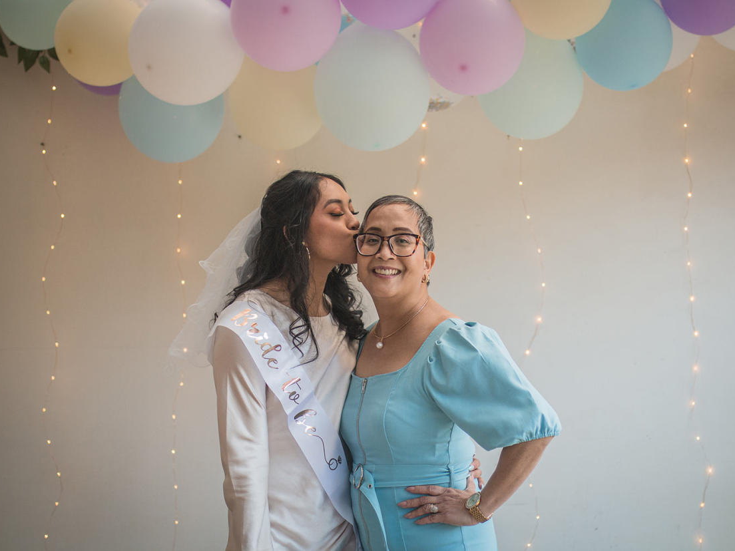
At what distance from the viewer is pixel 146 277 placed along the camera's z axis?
2354mm

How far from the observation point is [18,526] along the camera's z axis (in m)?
2.29

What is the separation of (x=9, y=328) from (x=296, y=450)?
4.89 ft

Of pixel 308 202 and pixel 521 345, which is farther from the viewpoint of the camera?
pixel 521 345

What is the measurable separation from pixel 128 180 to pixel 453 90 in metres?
1.36

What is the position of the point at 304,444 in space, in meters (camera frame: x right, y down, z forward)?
(-0.15, 0.40, 1.45)

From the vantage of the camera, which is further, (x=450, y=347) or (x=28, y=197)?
(x=28, y=197)

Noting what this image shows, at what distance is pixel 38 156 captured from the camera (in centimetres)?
236

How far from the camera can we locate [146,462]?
232cm

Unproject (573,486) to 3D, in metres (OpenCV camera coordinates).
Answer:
(0.80, 0.82, 2.36)

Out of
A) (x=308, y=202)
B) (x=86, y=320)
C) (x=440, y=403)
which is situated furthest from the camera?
(x=86, y=320)

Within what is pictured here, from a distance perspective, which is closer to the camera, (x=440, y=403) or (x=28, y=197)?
(x=440, y=403)

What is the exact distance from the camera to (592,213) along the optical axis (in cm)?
242

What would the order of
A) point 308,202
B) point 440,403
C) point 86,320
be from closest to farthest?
point 440,403, point 308,202, point 86,320

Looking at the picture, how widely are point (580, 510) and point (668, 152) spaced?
1449 mm

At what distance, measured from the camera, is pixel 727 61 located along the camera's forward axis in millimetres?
2437

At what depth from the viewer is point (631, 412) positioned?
93.5 inches

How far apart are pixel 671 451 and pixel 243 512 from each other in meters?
1.79

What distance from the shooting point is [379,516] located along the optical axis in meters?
1.41

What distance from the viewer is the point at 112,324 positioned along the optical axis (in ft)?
7.67

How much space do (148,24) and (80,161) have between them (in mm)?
977

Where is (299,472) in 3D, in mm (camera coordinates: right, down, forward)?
(-166, 480, 1477)

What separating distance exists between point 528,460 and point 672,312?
1416mm
